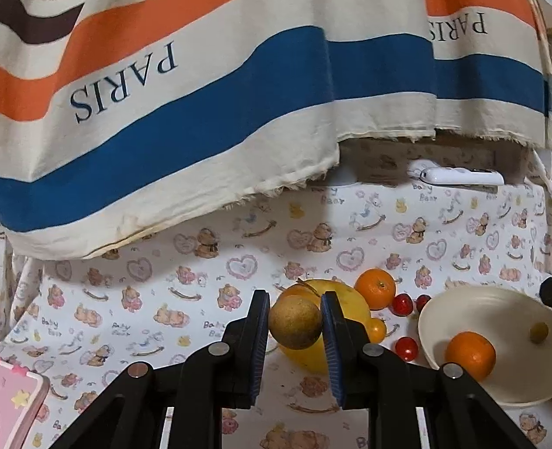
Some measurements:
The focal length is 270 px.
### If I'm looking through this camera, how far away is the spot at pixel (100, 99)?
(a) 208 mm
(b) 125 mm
a

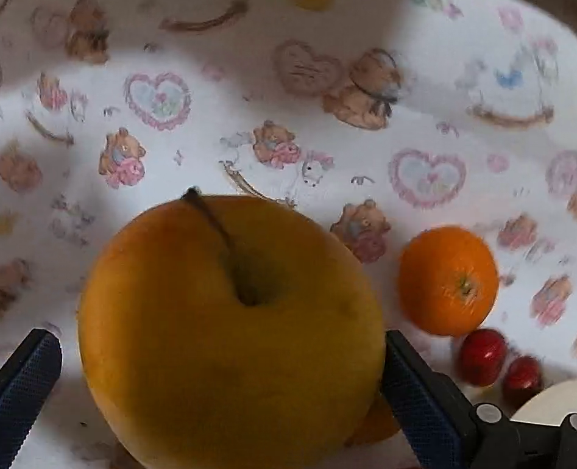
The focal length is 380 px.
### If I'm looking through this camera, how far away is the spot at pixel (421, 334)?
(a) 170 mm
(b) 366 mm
a

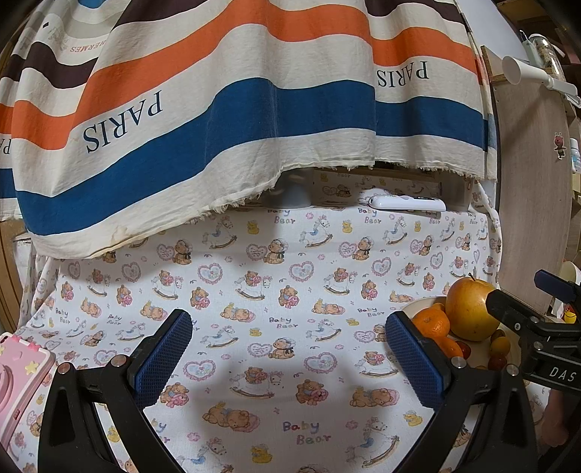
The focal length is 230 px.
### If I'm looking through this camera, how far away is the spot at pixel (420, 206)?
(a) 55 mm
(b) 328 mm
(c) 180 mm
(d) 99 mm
b

